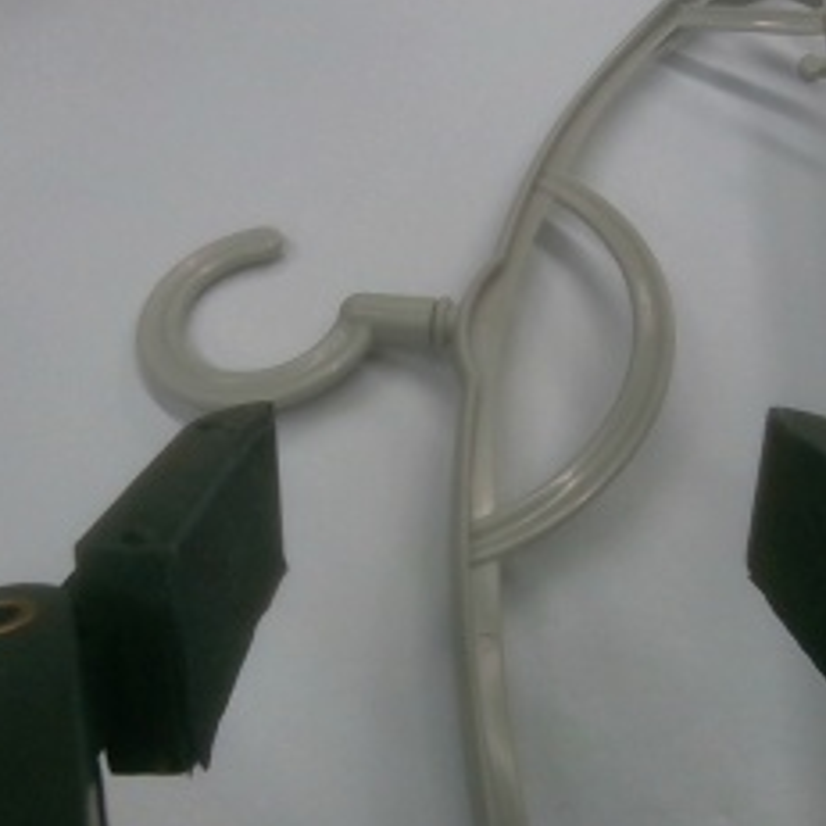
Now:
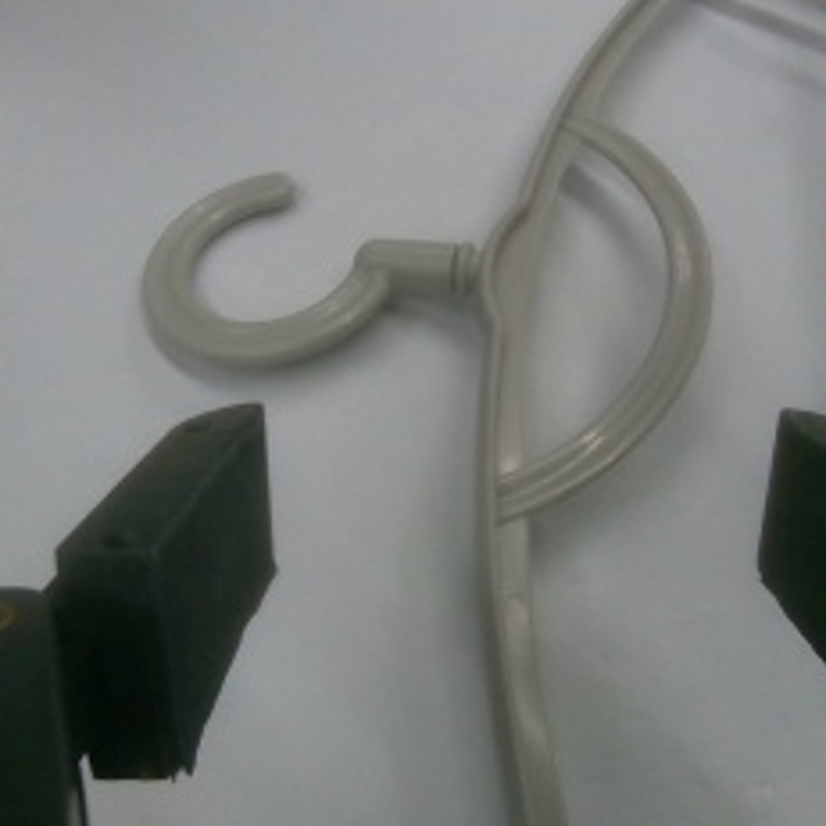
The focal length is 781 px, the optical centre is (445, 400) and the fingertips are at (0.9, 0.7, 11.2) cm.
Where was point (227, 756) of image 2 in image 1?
[217, 785]
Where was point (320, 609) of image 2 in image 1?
[304, 646]
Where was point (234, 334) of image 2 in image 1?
[224, 383]
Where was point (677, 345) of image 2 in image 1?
[644, 389]
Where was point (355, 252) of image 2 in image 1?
[340, 305]
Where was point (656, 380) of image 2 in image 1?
[626, 422]
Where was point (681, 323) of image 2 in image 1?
[646, 370]
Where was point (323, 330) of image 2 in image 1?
[310, 379]
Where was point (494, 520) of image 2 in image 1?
[468, 563]
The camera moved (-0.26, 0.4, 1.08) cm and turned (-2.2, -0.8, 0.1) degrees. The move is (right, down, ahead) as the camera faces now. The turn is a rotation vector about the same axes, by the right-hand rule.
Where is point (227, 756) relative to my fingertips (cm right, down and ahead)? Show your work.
Same point in image 1: (217, 785)
Lens distortion: small
Corrected for the turn = (217, 785) rotated by (2.2, 0.8, -0.1) degrees = (233, 747)
Parallax in y = 747 - 756 = -9 px, too small to triangulate
Estimated depth ≈ 14.2 cm
Right of the camera = (x - centre x) × depth / focal length = (227 - 445) × 14.2 / 781 = -4.0 cm
Down from the camera = (y - centre y) × depth / focal length = (756 - 400) × 14.2 / 781 = 6.5 cm
Offset = (right, down, depth) - fingertips = (-4.0, 6.5, 14.2) - (0.9, 0.7, 11.2) = (-4.9, 5.8, 3.0) cm
Between the fingers? no
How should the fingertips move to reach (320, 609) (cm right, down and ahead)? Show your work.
Same point in image 1: (304, 646)
Lens distortion: small
Corrected for the turn = (304, 646) rotated by (2.2, 0.8, -0.1) degrees = (317, 613)
Parallax in y = 613 - 609 = 4 px, too small to triangulate
Estimated depth ≈ 15.6 cm
Right of the camera = (x - centre x) × depth / focal length = (320 - 445) × 15.6 / 781 = -2.5 cm
Down from the camera = (y - centre y) × depth / focal length = (609 - 400) × 15.6 / 781 = 4.2 cm
Offset = (right, down, depth) - fingertips = (-2.5, 4.2, 15.6) - (0.9, 0.7, 11.2) = (-3.4, 3.5, 4.4) cm
Between the fingers? no
